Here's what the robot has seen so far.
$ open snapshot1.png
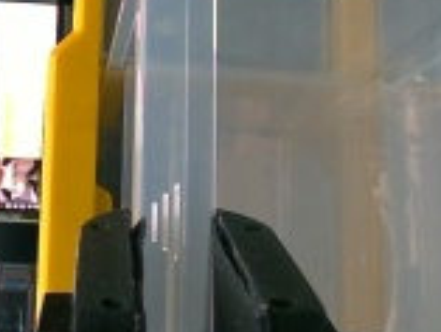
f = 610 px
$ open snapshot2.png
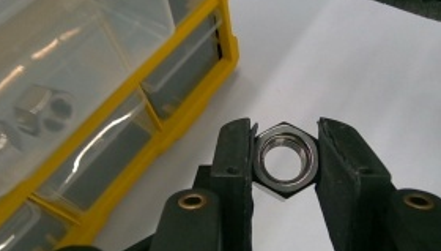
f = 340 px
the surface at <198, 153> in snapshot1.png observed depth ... 9.1 centimeters
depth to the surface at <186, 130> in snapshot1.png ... 9.2 centimeters
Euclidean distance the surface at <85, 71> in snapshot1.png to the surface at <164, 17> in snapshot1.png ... 10.8 centimeters
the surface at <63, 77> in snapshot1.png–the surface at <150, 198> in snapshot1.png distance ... 11.7 centimeters
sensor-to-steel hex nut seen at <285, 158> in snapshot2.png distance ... 36.4 centimeters
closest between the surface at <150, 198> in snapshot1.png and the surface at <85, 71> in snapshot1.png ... the surface at <150, 198> in snapshot1.png
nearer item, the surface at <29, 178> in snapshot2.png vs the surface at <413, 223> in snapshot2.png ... the surface at <413, 223> in snapshot2.png
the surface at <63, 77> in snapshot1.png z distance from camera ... 19.4 centimeters
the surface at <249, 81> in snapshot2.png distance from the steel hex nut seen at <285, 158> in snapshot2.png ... 11.5 centimeters
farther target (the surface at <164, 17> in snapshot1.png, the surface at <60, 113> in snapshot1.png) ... the surface at <60, 113> in snapshot1.png
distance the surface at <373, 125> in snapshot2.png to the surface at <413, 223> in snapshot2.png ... 33.9 centimeters
